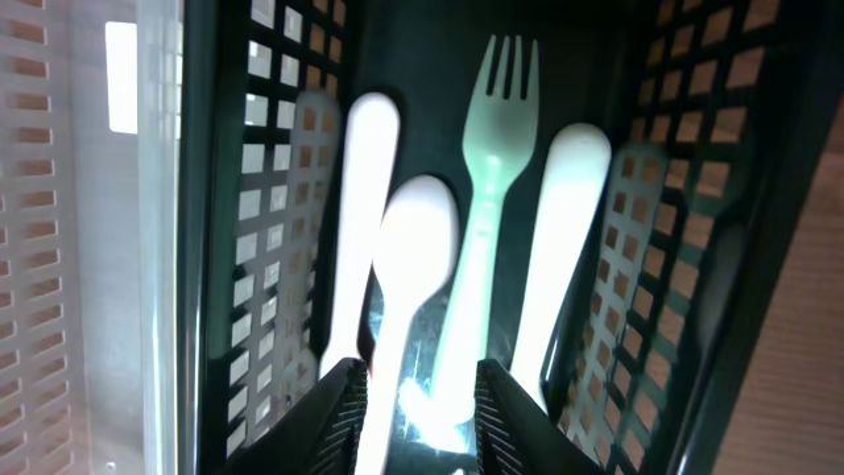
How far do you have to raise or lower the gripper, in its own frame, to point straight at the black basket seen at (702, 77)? That's 6.3 centimeters up, gripper frame.
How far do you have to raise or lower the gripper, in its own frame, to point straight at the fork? That's 4.0 centimeters up, gripper frame.
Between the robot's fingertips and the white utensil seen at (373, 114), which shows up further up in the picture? The white utensil seen at (373, 114) is further up in the picture.
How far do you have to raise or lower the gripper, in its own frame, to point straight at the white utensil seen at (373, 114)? That's 4.6 centimeters up, gripper frame.
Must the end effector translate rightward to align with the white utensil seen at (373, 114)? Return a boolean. false
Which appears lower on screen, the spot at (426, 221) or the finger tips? The finger tips are lower in the picture.
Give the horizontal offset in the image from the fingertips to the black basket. Something like 7.1 centimeters to the right.
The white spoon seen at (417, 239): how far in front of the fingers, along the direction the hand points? 8.2 centimeters along the approach axis.
